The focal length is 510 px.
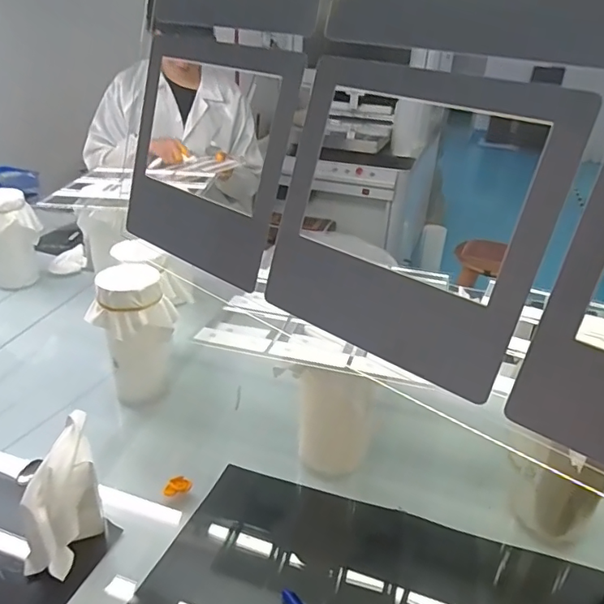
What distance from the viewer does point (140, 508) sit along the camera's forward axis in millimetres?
1304

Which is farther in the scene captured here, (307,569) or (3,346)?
(3,346)

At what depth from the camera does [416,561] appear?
0.848m

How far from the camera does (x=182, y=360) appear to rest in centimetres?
89.3

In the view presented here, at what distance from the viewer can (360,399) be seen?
60.7 cm

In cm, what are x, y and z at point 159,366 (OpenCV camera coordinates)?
(-24.8, 11.2, 88.2)

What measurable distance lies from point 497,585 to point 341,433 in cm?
35.6

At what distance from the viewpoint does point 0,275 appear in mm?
1245

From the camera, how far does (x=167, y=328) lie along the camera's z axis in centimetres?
78.0

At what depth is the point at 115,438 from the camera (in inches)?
33.78

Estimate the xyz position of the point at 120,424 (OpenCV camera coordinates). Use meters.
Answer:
(-0.311, 0.210, 0.869)

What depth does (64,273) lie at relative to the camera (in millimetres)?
1265

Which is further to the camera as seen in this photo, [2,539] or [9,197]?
[2,539]

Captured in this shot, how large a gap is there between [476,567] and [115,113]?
156.1cm

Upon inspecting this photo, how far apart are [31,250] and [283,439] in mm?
854

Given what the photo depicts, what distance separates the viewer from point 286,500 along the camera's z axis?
2.740 feet

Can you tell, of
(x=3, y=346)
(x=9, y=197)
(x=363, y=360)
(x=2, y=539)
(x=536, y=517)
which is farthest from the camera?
(x=3, y=346)

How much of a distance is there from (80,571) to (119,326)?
31.4 cm

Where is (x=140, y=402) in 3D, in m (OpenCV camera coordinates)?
(-0.277, 0.172, 0.872)

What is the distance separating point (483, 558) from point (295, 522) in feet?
1.036

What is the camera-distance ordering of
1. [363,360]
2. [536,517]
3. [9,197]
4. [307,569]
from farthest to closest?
[9,197]
[307,569]
[536,517]
[363,360]

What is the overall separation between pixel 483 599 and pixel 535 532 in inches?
7.32

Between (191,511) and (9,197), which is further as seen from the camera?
(9,197)
